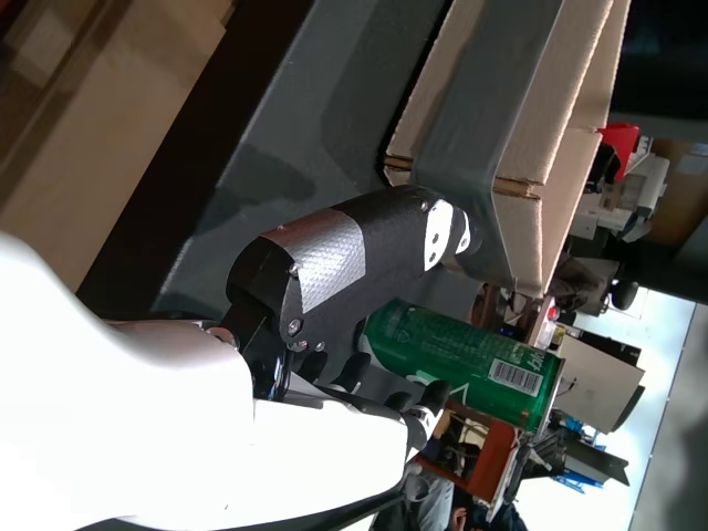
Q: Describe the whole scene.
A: A black and white robotic hand is next to a green can on a dark surface, with an open cardboard box nearby. The view is turned sideways, and a cluttered indoor room can be seen in the background.
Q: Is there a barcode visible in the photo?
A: Yes, a barcode is visible.
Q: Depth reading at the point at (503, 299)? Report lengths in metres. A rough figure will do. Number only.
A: 2.5
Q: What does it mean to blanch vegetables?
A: Boiling them briefly, then cooling them in ice water.
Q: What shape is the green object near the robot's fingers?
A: It is a cylinder.
